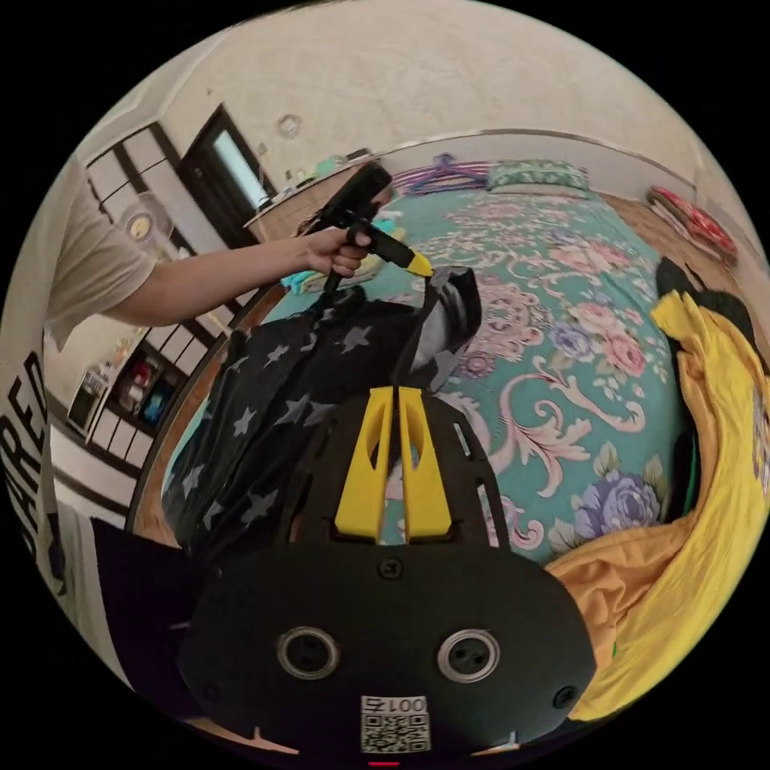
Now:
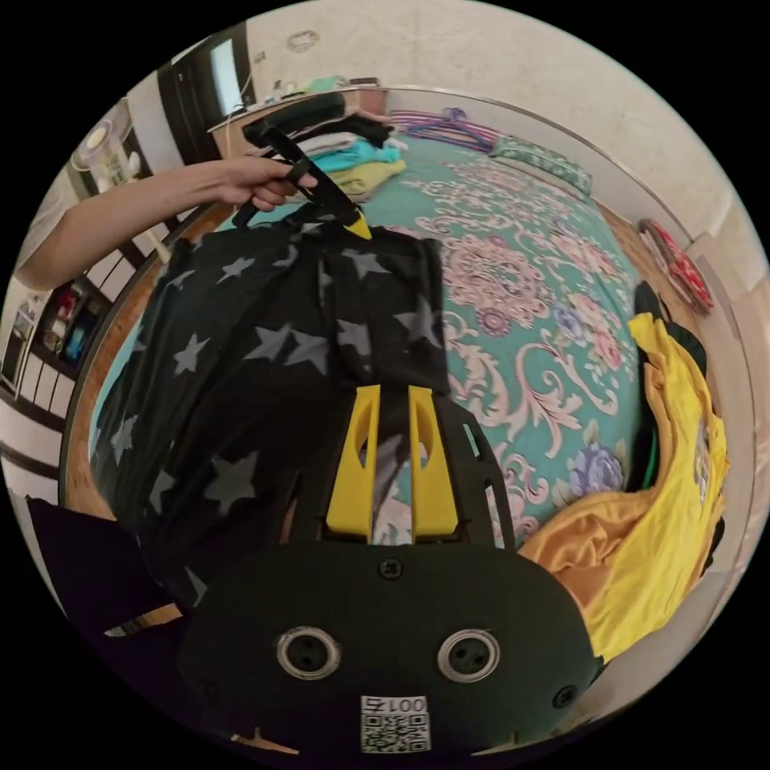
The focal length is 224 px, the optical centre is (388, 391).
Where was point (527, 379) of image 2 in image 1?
[513, 415]
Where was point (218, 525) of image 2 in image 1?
[246, 541]
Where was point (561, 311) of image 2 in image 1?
[559, 330]
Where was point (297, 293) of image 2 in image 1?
[315, 371]
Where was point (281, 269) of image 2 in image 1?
[305, 352]
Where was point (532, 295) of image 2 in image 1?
[522, 324]
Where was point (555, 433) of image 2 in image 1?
[552, 468]
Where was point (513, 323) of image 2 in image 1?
[499, 360]
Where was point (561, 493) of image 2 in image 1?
[561, 536]
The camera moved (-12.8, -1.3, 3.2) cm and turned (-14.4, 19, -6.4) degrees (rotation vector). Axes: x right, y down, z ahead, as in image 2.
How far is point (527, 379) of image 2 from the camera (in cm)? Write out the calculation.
Same point in image 1: (513, 415)
Lens distortion: too large to triangulate
Depth by eye ~ 28.4 cm
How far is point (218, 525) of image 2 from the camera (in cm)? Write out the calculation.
Same point in image 1: (246, 541)
Lens distortion: too large to triangulate
Depth by eye ~ 18.7 cm
